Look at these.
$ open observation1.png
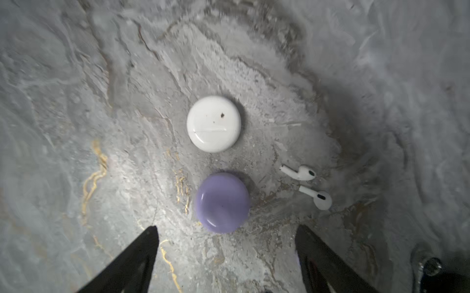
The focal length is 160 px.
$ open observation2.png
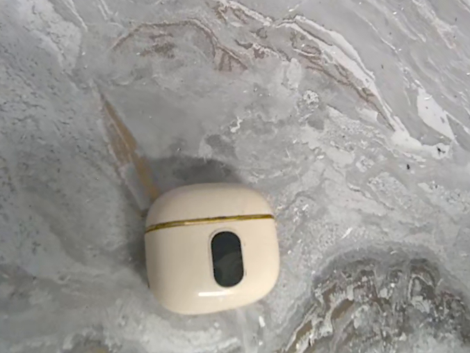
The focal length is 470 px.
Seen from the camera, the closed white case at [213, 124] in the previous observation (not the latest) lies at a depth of 6 inches.
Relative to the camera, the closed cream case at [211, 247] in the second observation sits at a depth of 7 inches.
